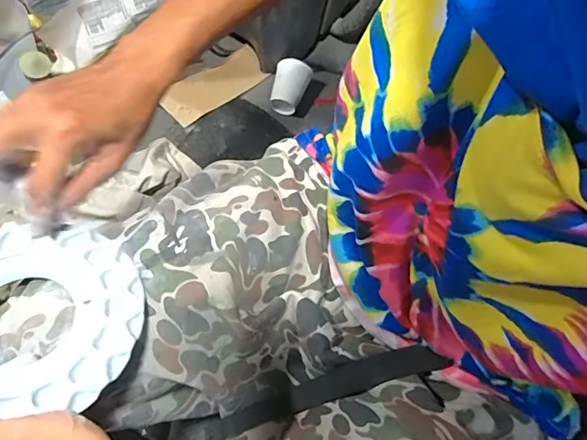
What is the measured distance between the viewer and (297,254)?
45.0 cm

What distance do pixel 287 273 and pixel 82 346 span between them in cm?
19.1

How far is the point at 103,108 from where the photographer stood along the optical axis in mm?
331

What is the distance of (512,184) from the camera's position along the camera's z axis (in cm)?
22.0

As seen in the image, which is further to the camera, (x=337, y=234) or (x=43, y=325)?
(x=337, y=234)

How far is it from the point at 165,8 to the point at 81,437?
318mm

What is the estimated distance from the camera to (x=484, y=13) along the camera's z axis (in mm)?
185

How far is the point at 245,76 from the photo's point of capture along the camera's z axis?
3.186 feet

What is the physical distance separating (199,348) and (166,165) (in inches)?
17.61

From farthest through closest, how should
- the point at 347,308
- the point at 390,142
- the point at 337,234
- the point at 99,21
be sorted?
the point at 99,21 → the point at 347,308 → the point at 337,234 → the point at 390,142

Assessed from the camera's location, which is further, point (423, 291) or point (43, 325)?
point (423, 291)

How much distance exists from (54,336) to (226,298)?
0.13 metres

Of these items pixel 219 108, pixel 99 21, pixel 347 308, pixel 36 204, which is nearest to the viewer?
pixel 36 204

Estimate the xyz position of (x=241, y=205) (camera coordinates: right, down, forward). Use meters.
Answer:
(-0.047, -0.013, 0.417)

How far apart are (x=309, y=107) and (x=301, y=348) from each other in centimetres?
63.4

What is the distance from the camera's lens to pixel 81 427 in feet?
0.89

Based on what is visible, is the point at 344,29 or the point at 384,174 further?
the point at 344,29

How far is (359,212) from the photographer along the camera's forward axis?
1.189ft

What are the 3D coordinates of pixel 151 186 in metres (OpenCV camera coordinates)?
(-0.237, -0.056, 0.773)

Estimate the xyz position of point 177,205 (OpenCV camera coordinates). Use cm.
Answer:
(-10.2, -1.3, 40.9)

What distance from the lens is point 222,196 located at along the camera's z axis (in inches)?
16.90

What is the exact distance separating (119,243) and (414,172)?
232mm

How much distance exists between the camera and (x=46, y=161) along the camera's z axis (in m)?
0.32
